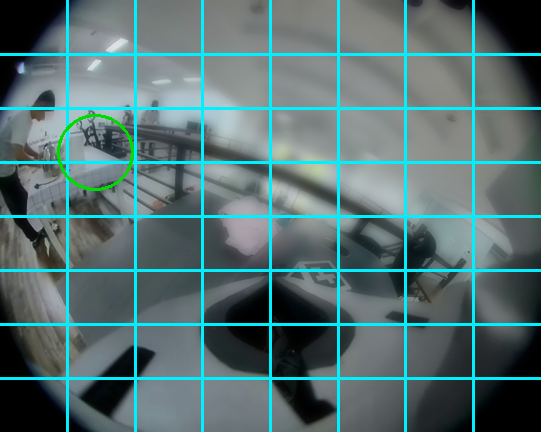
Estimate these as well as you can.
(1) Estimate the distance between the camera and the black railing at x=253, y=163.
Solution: 0.73 m.
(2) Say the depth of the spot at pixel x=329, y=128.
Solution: 4.99 m.
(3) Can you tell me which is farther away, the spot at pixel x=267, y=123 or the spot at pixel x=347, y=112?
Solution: The spot at pixel x=267, y=123.
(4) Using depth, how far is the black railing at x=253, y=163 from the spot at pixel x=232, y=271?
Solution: 0.61 m.
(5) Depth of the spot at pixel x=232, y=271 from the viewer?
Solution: 0.37 m.
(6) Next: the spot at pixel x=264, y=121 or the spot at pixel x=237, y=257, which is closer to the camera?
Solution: The spot at pixel x=237, y=257.
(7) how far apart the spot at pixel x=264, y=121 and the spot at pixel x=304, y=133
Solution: 2.05 m.
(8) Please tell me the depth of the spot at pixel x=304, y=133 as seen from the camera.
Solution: 5.56 m.
